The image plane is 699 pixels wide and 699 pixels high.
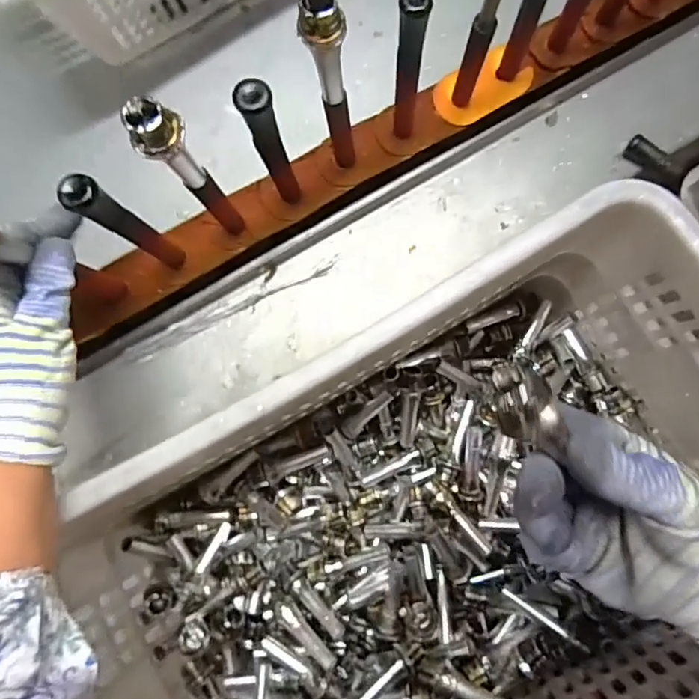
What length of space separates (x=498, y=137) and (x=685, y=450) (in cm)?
33.2

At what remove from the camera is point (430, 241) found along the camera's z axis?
1.428 feet

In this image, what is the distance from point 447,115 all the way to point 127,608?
50.9 centimetres

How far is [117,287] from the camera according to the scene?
42.5cm

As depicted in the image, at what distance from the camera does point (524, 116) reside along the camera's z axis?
446mm

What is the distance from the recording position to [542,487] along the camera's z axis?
22.3 cm

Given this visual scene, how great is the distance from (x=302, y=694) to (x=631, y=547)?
376 mm

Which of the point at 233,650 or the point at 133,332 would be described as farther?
the point at 233,650

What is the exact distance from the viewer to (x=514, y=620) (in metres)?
0.513

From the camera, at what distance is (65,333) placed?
313mm

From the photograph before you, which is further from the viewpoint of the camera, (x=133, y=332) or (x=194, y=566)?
(x=194, y=566)

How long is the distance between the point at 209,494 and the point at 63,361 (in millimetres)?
262

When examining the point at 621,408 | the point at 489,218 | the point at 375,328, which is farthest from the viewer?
the point at 621,408

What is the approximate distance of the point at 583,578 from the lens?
280 mm

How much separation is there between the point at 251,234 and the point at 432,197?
15.5 cm

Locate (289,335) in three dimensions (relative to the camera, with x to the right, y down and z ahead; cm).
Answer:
(-4.8, -1.3, 43.7)

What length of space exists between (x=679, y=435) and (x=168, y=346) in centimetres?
45.3

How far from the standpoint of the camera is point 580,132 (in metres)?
0.445

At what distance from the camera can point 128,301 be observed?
431 mm

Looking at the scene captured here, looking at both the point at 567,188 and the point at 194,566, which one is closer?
the point at 567,188

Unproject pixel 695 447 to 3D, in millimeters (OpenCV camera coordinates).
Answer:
(306, 86, 460)

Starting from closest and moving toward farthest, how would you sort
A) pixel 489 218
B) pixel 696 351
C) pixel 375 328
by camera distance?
pixel 375 328
pixel 696 351
pixel 489 218

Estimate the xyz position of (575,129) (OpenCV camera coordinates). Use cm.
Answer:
(20.1, -19.5, 44.6)
